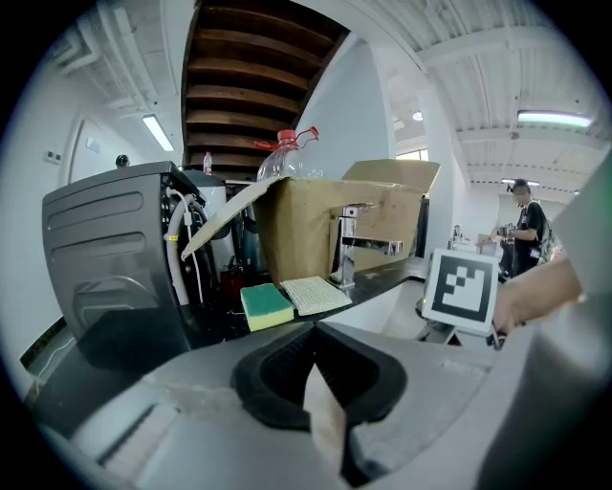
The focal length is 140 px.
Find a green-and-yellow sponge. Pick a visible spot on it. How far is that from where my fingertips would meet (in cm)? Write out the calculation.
Where the fingertips would meet: pixel (319, 314), depth ≈ 11.0 cm
Green-and-yellow sponge: pixel (266, 305), depth ≈ 18.9 cm
Forward = object depth − fingertip depth = 18.9 − 11.0 = 7.9 cm
Right of the fingertips ≈ -6.8 cm
Down from the fingertips ≈ 2.7 cm
Total distance = √(forward² + right² + down²) = √(7.9² + (-6.8)² + 2.7²) = 10.8 cm
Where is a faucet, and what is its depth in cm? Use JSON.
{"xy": [346, 254], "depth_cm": 28.8}
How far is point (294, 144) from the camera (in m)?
0.42
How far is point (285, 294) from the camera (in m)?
0.26
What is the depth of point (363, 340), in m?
0.07
